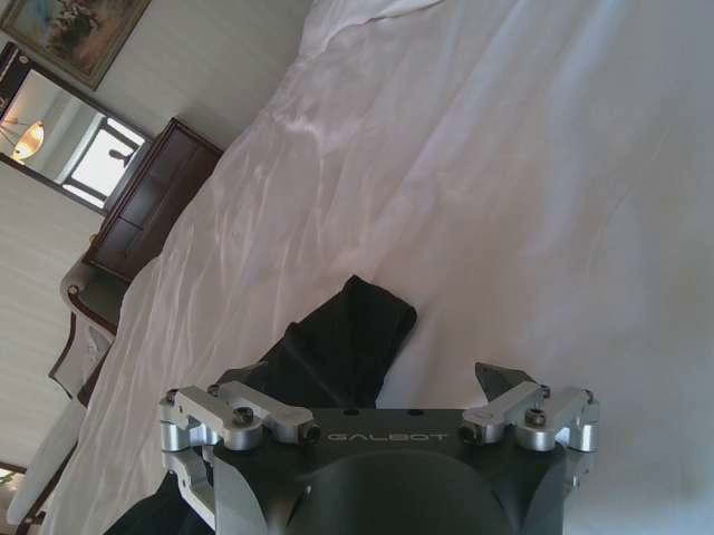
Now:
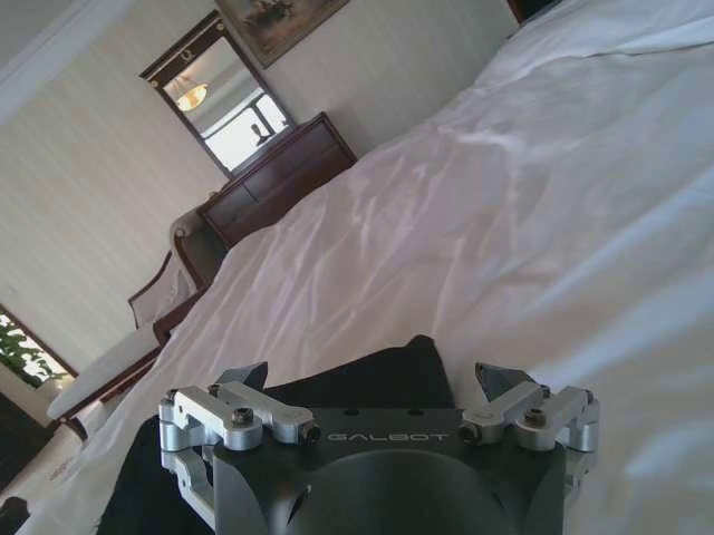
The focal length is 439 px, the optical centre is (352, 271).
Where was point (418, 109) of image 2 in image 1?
[269, 83]
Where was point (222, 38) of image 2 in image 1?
[31, 71]
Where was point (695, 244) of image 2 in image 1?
[420, 223]
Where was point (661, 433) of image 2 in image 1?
[403, 400]
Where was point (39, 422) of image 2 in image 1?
[6, 533]
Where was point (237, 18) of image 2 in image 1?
[38, 44]
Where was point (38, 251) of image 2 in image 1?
out of view
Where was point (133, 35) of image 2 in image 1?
out of view
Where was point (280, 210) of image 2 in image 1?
[169, 229]
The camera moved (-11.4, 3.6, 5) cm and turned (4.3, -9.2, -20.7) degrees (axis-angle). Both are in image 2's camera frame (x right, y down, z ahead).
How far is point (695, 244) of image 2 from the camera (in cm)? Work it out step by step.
Same point in image 1: (420, 223)
Lens distortion: small
Without the rotation = (420, 223) rotated by (-4.3, 9.2, 20.7) degrees = (500, 295)
Disparity in x = 500 − 695 = -195 px
Pixels from centre = 500 − 352 = 148 px
Depth = (focal length × move right − pixels from centre × move ahead) / disparity = (439 × (-11.4) − 148 × 5) / (-195) = (-5004.6 − 740) / (-195) = -5744.6 / (-195) = 29.5 cm
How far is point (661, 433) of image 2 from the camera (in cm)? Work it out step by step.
Same point in image 1: (403, 400)
Lens distortion: small
Without the rotation = (403, 400) rotated by (-4.3, 9.2, 20.7) degrees = (419, 463)
Disparity in x = 419 − 661 = -242 px
Pixels from centre = 419 − 352 = 67 px
Depth = (focal length × move right − pixels from centre × move ahead) / disparity = (439 × (-11.4) − 67 × 5) / (-242) = (-5004.6 − 335) / (-242) = -5339.6 / (-242) = 22.1 cm
